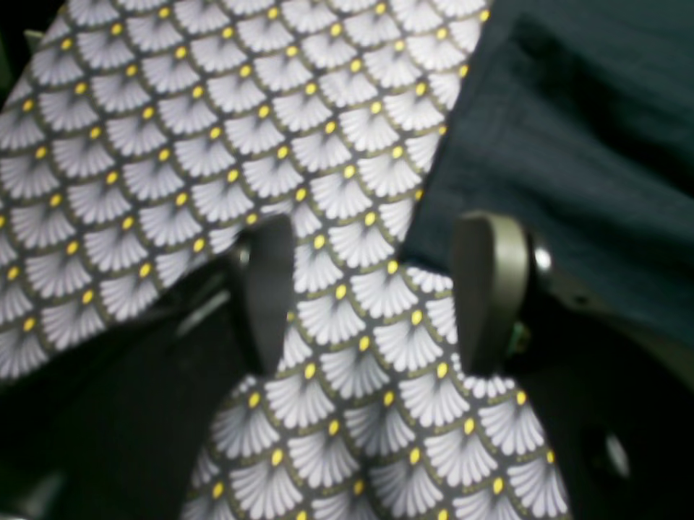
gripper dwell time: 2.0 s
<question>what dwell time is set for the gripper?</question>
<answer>The gripper dwell time is set to 2.0 s.</answer>
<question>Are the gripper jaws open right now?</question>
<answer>Yes, they're apart.</answer>
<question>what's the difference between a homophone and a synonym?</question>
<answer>Homophones sound the same but differ in meaning, while synonyms are different words with the same or similar meaning.</answer>
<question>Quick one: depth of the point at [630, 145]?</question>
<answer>18.7 cm</answer>
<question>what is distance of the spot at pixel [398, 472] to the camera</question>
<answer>17.0 cm</answer>
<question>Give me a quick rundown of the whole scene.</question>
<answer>Two dark gripper fingers reach in from the lower left and lower right over a surface covered in a repeating fan pattern, white on black with yellow dots. A piece of dark navy or teal cloth lies at the upper right, with one corner ending near the gap between the fingers. The fingers are open and the view is a bit blurry.</answer>
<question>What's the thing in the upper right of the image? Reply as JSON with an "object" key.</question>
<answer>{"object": "dark blue-green cloth"}</answer>
